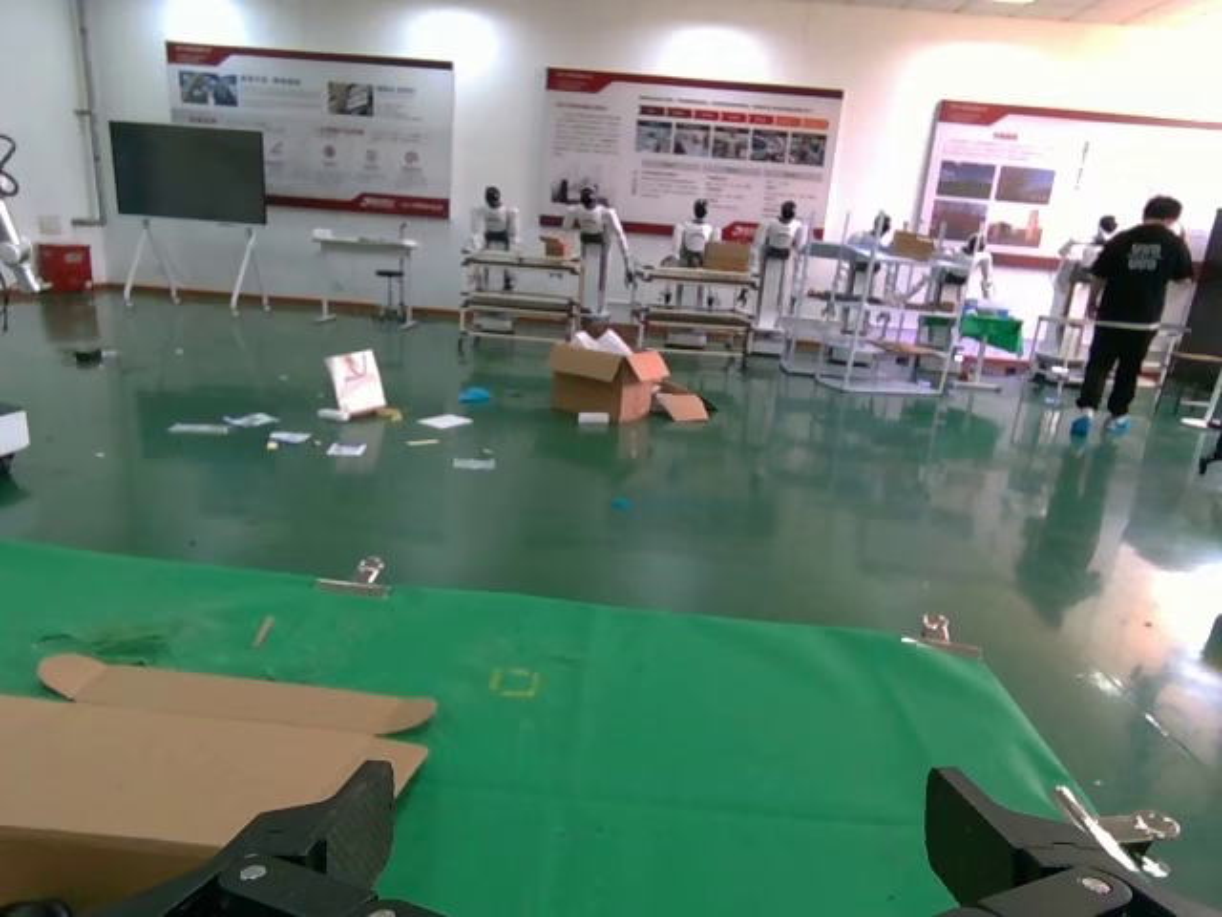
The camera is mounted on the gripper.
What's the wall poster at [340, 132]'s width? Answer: 1419 mm
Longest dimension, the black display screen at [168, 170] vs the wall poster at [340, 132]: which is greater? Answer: the wall poster
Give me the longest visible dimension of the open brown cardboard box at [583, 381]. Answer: 625 mm
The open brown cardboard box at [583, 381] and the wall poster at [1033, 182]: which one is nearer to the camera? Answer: the open brown cardboard box
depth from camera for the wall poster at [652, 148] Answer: 7488 mm
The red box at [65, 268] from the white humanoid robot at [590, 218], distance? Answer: 5151 mm
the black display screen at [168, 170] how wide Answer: 842 mm
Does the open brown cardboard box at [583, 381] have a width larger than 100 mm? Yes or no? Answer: yes
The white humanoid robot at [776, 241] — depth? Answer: 6951 mm
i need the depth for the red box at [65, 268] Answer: 7216 mm
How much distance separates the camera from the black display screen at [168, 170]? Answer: 7181 mm
